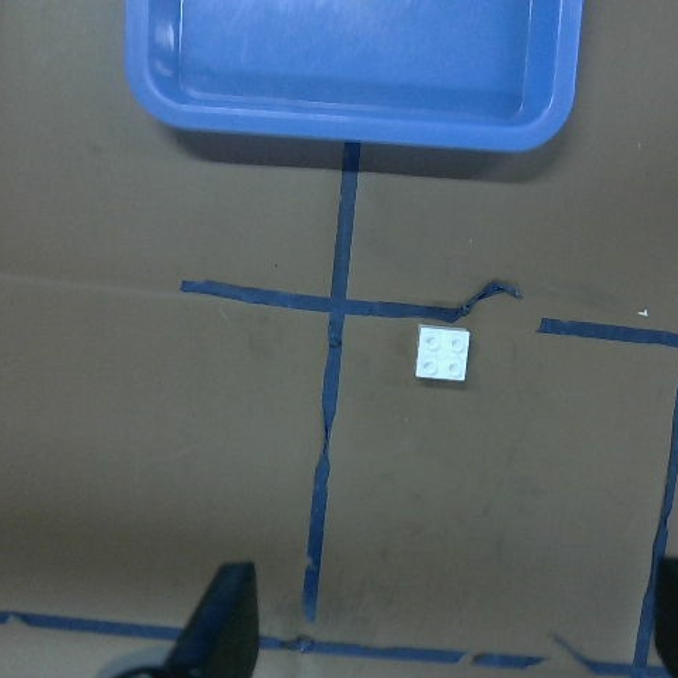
Question: Measure the gap from the fingertips to the blue tray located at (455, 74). Answer in mm. Tell me briefly.
Answer: Something like 342 millimetres.

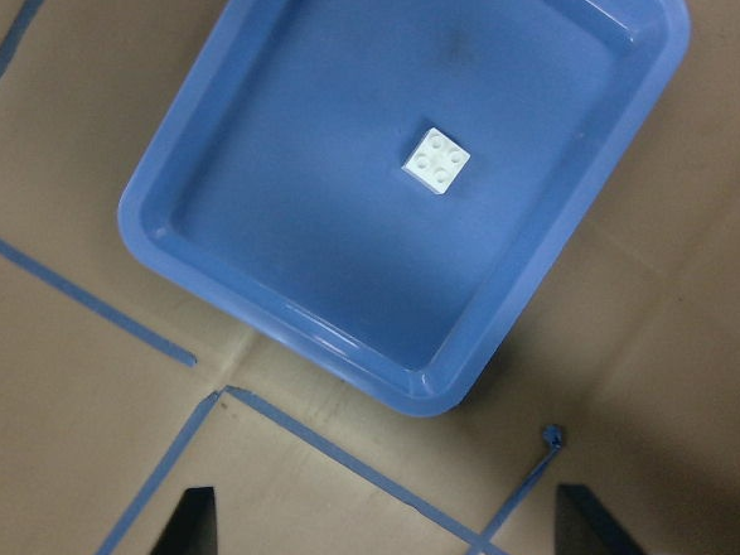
Question: Measure the gap from the fingertips to the blue tray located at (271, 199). Answer in mm. Tell me briefly.
Answer: Something like 304 millimetres.

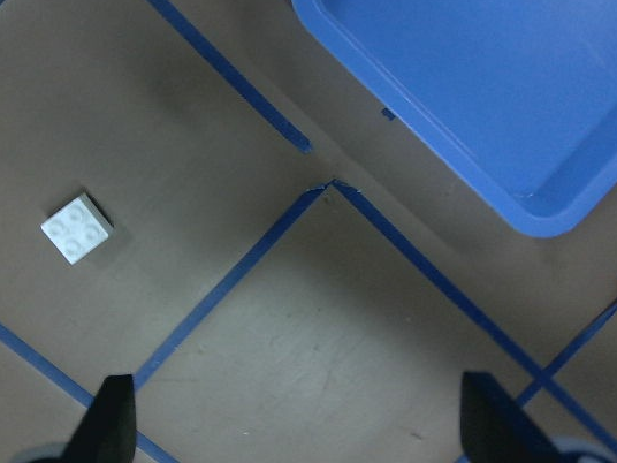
Question: Measure the gap from the fingertips to the block. Answer in mm. Tell me briefly.
Answer: Something like 240 millimetres.

